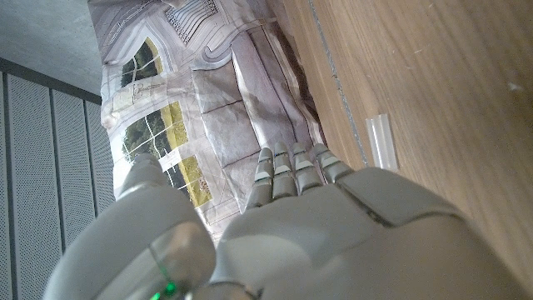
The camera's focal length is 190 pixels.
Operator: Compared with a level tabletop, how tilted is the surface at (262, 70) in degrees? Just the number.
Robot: 79
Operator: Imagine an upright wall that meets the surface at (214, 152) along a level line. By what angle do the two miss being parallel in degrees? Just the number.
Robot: 16
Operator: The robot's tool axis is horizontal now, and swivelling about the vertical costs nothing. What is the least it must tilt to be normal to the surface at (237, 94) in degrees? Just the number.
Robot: 13
